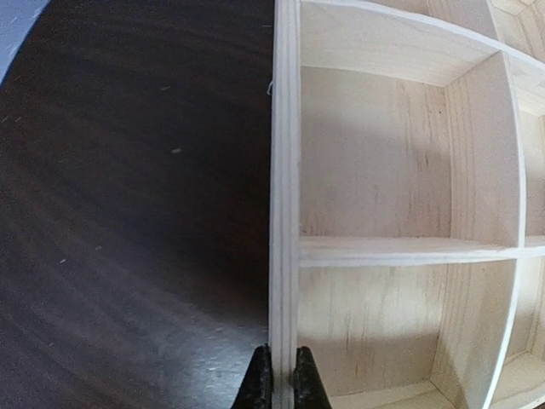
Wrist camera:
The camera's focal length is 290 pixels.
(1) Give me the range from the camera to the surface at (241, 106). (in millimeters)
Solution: about 124 millimeters
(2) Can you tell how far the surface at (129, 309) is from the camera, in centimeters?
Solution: about 12.3 centimeters
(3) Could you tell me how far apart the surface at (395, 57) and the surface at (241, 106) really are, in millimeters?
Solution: about 75 millimeters
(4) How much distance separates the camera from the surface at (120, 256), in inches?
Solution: about 4.8 inches
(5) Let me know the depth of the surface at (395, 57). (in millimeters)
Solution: about 110 millimeters
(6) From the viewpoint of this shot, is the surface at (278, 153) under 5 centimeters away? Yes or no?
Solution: no
